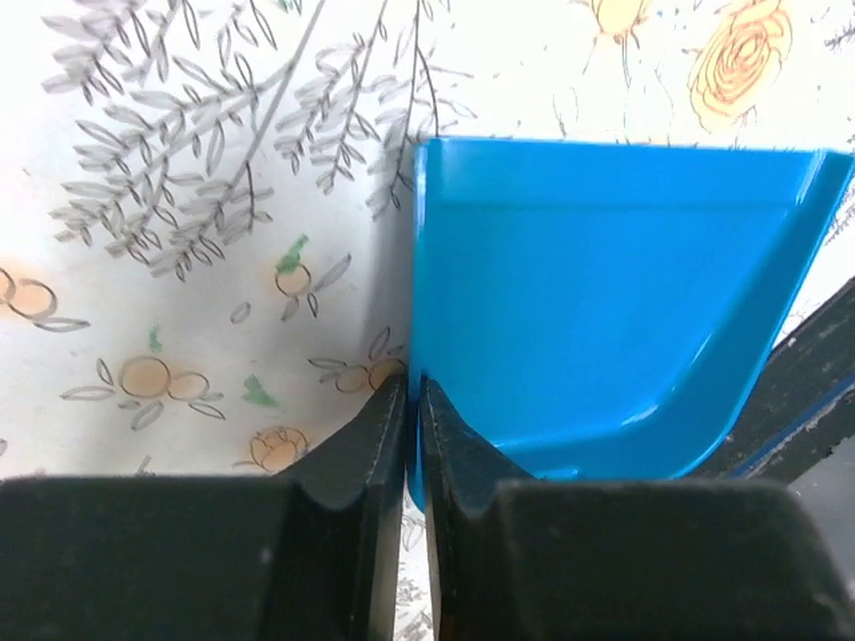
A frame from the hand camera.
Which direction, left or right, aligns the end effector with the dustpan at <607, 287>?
right
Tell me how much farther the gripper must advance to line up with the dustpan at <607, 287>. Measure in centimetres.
approx. 2.2 centimetres
